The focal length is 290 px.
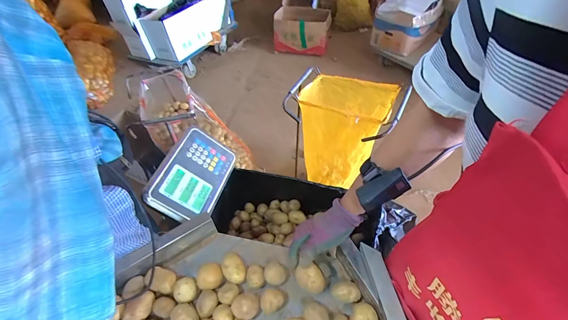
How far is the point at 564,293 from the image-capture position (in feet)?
0.557

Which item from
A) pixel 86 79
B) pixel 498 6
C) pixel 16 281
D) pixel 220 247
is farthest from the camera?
pixel 86 79

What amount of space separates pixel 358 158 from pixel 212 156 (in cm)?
49.7

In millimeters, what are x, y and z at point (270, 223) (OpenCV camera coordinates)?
(-41, 189, 881)

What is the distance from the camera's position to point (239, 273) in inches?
20.09

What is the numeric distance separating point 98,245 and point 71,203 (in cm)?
6.4

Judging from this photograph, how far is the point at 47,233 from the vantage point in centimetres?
30.4

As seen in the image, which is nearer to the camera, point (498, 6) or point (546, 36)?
point (546, 36)

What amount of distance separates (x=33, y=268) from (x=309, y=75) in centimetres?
89.0

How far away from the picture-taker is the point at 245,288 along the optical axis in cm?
52.7

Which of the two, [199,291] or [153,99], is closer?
[199,291]

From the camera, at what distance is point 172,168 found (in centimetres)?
69.5

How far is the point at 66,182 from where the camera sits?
313 millimetres

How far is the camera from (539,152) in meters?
0.168

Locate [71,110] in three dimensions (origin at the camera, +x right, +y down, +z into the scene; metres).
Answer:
(-0.253, -0.059, 0.350)

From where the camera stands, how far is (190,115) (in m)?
0.970

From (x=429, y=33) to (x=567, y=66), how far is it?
2.025 metres

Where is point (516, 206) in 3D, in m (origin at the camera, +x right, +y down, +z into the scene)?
(0.149, 0.030, 0.188)

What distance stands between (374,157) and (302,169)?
4.013 feet

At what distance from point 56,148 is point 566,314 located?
1.422 ft

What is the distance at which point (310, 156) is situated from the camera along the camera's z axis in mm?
1089

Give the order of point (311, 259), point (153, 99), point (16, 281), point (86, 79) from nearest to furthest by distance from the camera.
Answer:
point (16, 281), point (311, 259), point (153, 99), point (86, 79)

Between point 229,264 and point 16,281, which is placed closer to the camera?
point 16,281
